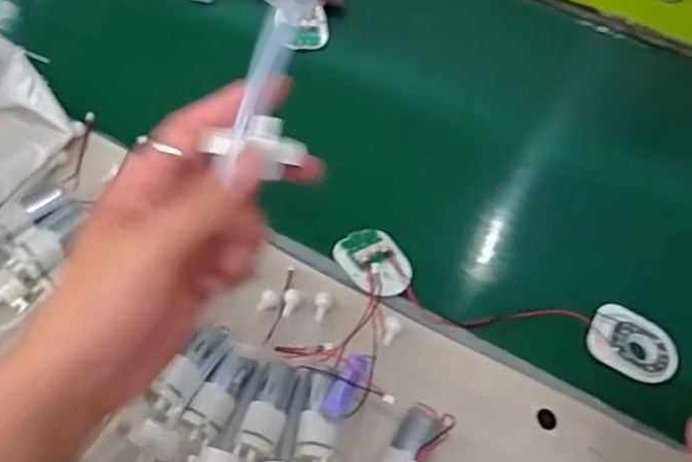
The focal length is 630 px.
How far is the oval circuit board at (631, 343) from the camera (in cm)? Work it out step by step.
Opposite edges: (590, 322), (678, 368)
Physical span ≈ 7.2 cm
Span in the image = sqrt((678 - 590)^2 + (368 - 322)^2) = 99 px
Depth = focal length * physical span / span in the image = 630 * 7.2 / 99 = 45.8 cm
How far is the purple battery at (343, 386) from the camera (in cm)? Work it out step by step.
Opposite edges: (366, 354), (332, 420)
Physical span ≈ 4.7 cm
Span in the image = sqrt((366 - 332)^2 + (420 - 354)^2) = 74 px
Depth = focal length * physical span / span in the image = 630 * 4.7 / 74 = 40.0 cm
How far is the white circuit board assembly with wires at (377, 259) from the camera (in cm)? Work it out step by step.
Opposite edges: (349, 233), (400, 294)
Physical span ≈ 6.1 cm
Span in the image = sqrt((400 - 349)^2 + (294 - 233)^2) = 80 px
Depth = focal length * physical span / span in the image = 630 * 6.1 / 80 = 48.0 cm
